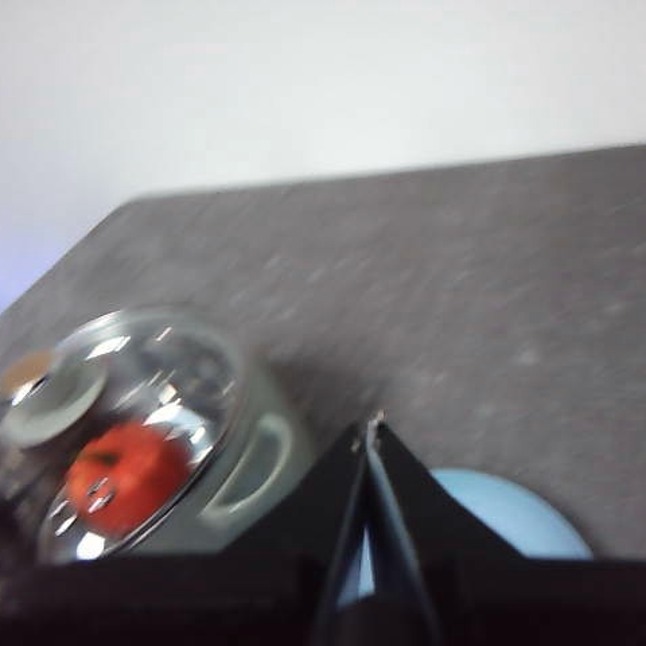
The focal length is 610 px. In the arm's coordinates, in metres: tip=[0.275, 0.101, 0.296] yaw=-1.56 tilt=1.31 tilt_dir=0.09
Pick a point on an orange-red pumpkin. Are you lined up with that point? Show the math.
Orange-red pumpkin: pixel (129, 477)
Where the gripper would land if lowered straight down: below the picture
Gap right in the picture ≈ -0.212 m
Gap up in the picture ≈ 0.170 m
Picture right, in the arm's axes = (cos(yaw), sin(yaw)) = (cos(-1.56), sin(-1.56)) = (0.011, -1.000)
Picture up, in the arm's axes = (-sin(yaw), cos(yaw)) = (1.000, 0.011)
Move = gap right × picture right + gap up × picture up = -0.212 × (0.011, -1.000) + 0.170 × (1.000, 0.011) = (0.168, 0.214) m
Target = tip + move = (0.275, 0.101) + (0.168, 0.214) = (0.443, 0.315) m
Distance to move = √(0.168² + 0.214²) = 0.272 m
Lined up (within 0.02 m)? 0.272 ≥ 0.02, so no
